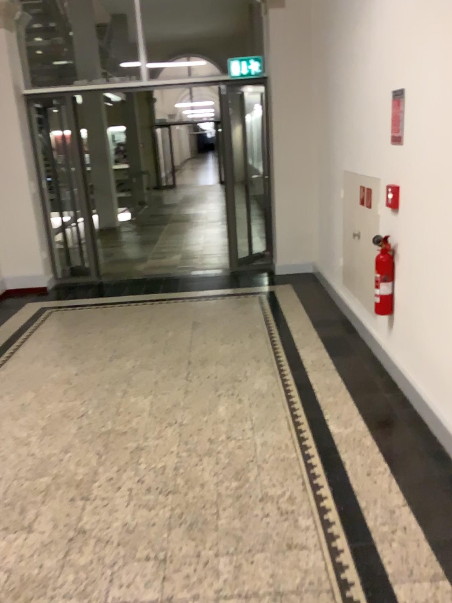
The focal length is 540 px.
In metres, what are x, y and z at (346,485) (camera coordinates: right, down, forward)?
(0.54, 0.83, 2.46)

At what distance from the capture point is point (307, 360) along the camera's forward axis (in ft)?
12.6

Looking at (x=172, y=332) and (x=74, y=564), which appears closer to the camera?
(x=74, y=564)

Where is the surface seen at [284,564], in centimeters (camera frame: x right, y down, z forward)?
(22, 99, 204)

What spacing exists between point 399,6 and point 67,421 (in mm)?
2949

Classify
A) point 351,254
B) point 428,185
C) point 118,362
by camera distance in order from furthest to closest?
point 351,254 → point 118,362 → point 428,185

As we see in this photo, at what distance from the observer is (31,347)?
440cm

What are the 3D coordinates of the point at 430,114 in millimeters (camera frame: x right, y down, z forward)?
(981, -898, 2581)

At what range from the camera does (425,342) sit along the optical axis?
9.37 ft

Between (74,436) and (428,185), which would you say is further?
(74,436)

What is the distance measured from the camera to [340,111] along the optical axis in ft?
14.0

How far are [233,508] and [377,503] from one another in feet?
2.01

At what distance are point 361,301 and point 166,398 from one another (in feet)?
5.25

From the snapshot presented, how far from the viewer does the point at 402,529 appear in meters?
2.17

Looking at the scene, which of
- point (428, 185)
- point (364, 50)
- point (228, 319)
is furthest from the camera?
point (228, 319)

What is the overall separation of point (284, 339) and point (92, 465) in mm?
1973

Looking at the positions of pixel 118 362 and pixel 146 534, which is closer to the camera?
pixel 146 534

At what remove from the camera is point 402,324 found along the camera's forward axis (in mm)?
3101

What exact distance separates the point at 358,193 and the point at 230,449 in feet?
6.93

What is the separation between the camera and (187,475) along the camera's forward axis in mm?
2610

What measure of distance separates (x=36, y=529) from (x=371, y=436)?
1.68 m

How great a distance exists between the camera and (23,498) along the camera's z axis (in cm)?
250

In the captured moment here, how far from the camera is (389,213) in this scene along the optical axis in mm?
3233
